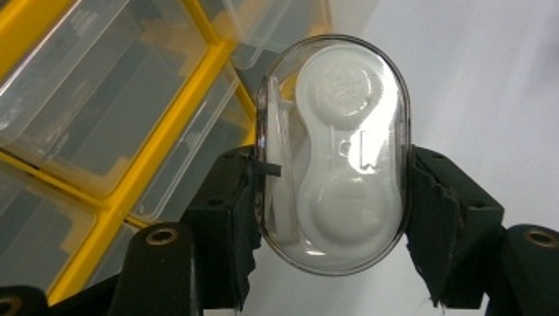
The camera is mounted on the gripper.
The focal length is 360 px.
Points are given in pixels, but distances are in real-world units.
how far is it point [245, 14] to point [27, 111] roughly 12.3 cm
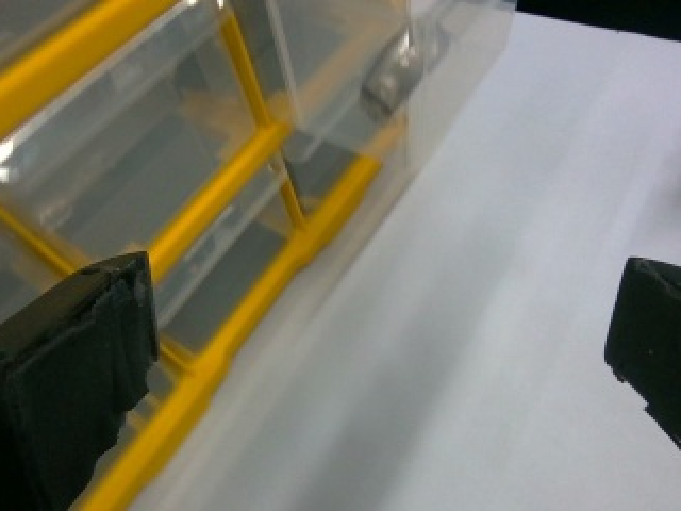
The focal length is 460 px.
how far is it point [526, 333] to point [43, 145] roughly 27.3 cm
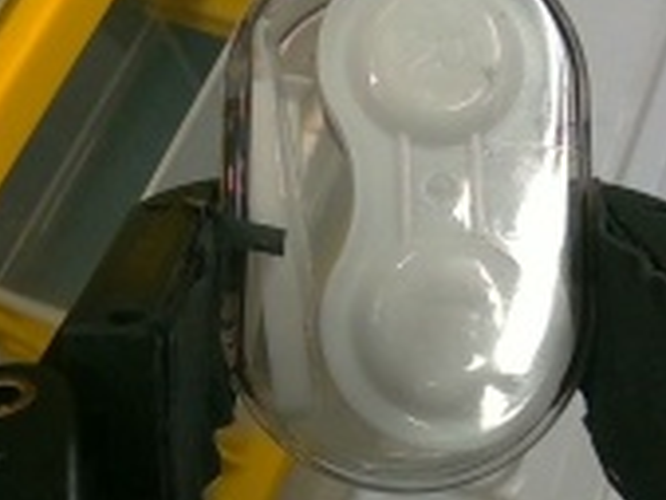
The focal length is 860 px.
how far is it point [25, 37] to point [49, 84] roughly 0.9 cm
